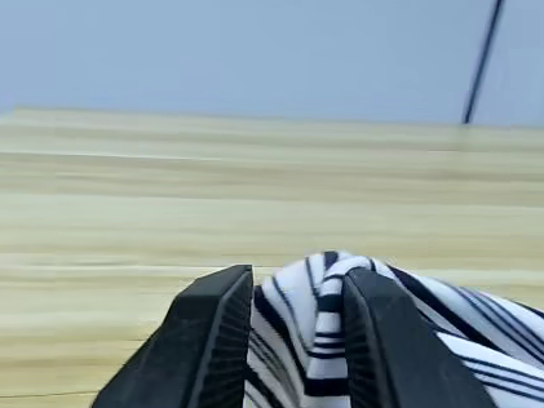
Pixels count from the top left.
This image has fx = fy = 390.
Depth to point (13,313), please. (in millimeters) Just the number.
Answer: 249
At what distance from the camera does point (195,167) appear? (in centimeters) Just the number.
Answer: 50.3
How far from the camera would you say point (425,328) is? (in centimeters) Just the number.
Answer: 6.3
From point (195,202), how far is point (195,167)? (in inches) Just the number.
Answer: 4.2
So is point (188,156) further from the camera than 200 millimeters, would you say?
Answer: yep
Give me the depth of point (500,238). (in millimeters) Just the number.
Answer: 336
